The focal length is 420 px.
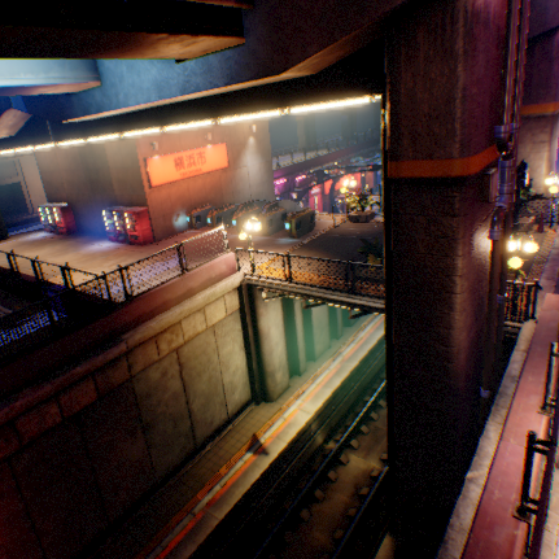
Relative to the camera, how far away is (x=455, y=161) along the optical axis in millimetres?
7735

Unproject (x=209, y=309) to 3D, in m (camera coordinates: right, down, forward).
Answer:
(-2.81, 1.13, 15.94)

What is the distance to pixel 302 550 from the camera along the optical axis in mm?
14282

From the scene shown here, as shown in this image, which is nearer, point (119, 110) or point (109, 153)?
point (119, 110)

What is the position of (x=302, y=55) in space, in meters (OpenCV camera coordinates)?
(0.40, -4.32, 7.88)

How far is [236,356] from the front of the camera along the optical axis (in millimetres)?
17866

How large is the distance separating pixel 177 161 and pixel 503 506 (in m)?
22.0

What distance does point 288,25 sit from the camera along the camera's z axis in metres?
7.81

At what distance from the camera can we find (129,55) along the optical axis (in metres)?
7.97

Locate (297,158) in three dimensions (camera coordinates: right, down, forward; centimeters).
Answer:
(204, -1598, 5461)

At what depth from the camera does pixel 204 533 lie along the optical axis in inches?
533

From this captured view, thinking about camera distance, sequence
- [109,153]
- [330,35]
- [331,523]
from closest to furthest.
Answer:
[330,35]
[331,523]
[109,153]

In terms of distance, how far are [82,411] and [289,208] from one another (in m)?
18.0

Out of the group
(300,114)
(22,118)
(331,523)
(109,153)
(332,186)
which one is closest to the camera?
(331,523)

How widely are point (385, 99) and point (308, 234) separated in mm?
13742

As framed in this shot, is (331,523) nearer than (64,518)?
No

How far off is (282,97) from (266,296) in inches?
361

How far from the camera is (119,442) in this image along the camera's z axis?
1333cm

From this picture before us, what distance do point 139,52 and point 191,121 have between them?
4.02m

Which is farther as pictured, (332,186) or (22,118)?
(332,186)

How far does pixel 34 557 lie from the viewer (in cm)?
1137

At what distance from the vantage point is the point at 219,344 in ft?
55.1

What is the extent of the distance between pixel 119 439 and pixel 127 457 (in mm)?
839
